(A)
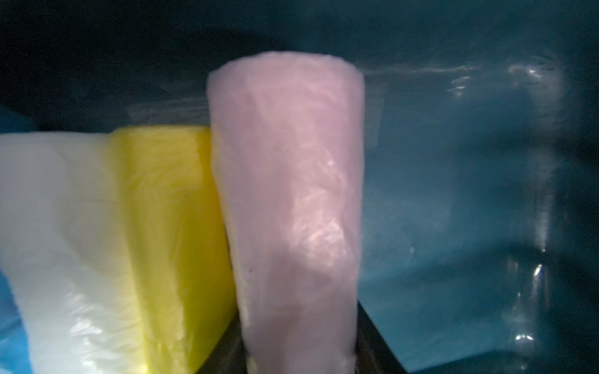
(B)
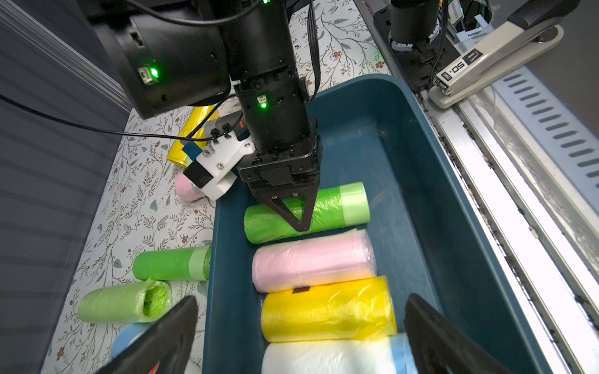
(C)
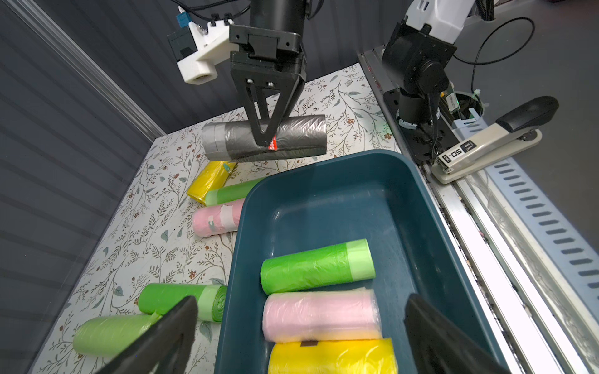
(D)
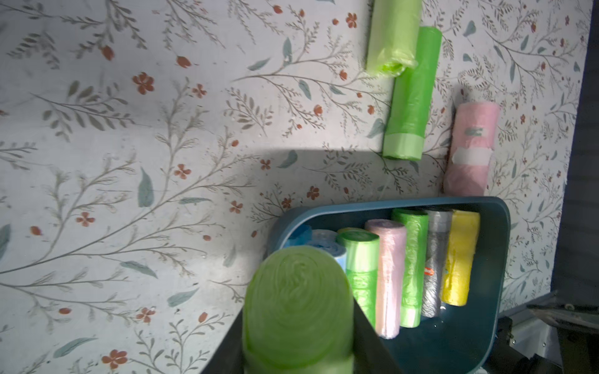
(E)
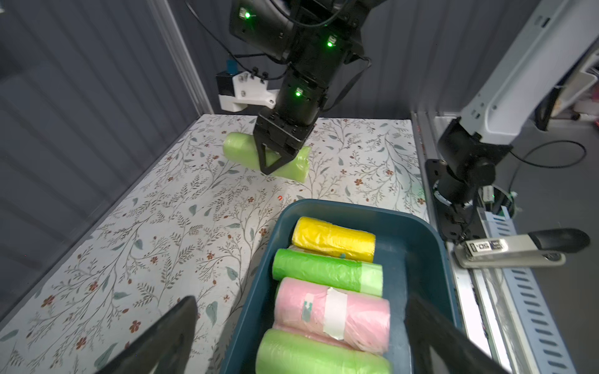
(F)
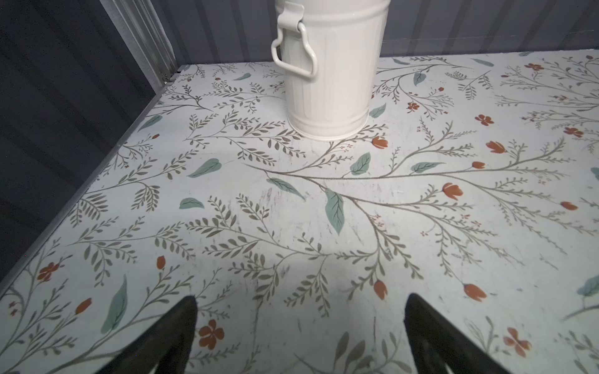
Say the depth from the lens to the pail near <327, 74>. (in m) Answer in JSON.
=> {"estimate_m": 0.167}
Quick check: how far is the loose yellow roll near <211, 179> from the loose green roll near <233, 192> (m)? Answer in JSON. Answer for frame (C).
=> {"estimate_m": 0.076}
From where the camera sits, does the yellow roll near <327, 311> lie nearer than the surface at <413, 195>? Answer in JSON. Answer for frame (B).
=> {"estimate": true}
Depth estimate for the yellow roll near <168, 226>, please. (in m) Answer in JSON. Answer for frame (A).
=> {"estimate_m": 0.069}
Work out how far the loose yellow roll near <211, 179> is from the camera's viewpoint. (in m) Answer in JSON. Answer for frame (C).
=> {"estimate_m": 0.435}
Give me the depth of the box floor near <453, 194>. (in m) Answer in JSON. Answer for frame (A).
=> {"estimate_m": 0.127}
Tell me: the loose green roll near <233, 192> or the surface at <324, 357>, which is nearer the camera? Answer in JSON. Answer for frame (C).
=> {"estimate": "surface at <324, 357>"}
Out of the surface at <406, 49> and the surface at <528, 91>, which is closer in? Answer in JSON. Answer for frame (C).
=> {"estimate": "surface at <406, 49>"}
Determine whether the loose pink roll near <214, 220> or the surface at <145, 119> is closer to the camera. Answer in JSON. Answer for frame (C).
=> {"estimate": "loose pink roll near <214, 220>"}
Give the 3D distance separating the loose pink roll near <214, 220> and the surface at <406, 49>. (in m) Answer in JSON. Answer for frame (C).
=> {"estimate_m": 0.383}
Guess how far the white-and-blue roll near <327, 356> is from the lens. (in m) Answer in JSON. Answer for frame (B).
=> {"estimate_m": 0.179}
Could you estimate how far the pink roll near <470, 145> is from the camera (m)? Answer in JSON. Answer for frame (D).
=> {"estimate_m": 0.300}
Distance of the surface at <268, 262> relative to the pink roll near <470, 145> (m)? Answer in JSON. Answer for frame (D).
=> {"estimate_m": 0.346}
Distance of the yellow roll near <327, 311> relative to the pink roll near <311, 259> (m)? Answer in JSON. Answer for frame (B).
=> {"estimate_m": 0.044}
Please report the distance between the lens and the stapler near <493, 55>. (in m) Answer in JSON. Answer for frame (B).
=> {"estimate_m": 0.230}
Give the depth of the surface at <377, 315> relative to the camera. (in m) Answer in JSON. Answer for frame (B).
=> {"estimate_m": 0.175}
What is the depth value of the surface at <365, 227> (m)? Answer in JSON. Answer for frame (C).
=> {"estimate_m": 0.312}
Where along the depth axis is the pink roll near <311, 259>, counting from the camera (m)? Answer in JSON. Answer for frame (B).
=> {"estimate_m": 0.208}
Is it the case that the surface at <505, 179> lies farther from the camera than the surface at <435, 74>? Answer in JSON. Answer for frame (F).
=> {"estimate": false}
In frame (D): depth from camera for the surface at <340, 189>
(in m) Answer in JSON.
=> {"estimate_m": 0.273}
